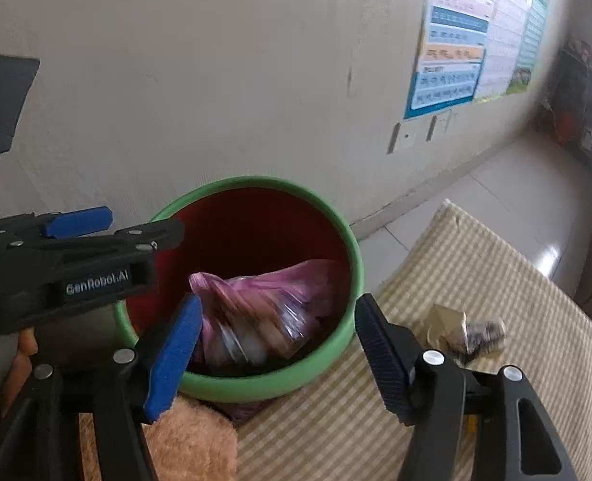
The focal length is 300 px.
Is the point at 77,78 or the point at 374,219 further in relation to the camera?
the point at 374,219

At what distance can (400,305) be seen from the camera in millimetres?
274

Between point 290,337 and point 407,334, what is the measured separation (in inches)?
6.09

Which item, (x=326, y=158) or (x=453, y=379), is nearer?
(x=453, y=379)

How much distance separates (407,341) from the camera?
0.086m

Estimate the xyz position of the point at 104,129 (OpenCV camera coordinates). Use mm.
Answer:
(-232, -134, 285)

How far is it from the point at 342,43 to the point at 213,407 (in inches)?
19.91

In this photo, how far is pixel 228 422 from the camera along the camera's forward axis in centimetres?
20.5

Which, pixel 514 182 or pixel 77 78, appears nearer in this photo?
pixel 77 78

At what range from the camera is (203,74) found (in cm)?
31.4

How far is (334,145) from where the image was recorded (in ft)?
1.817

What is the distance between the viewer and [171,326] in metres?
0.090

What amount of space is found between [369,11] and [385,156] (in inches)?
14.74

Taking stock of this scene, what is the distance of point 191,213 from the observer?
1.109 feet

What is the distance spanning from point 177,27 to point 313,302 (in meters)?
0.330

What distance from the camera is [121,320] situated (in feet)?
0.701

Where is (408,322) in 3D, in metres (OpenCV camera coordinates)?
(0.110, 0.079, 0.264)

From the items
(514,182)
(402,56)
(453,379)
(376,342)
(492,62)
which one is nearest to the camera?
(453,379)

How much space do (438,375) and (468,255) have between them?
30.1cm

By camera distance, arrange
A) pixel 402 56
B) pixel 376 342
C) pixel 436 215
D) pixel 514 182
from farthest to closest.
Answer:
pixel 514 182 > pixel 402 56 > pixel 436 215 > pixel 376 342

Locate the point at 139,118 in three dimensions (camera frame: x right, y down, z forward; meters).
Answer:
(-0.193, -0.151, 0.305)

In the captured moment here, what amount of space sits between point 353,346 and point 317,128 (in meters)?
0.384

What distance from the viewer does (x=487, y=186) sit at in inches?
43.57
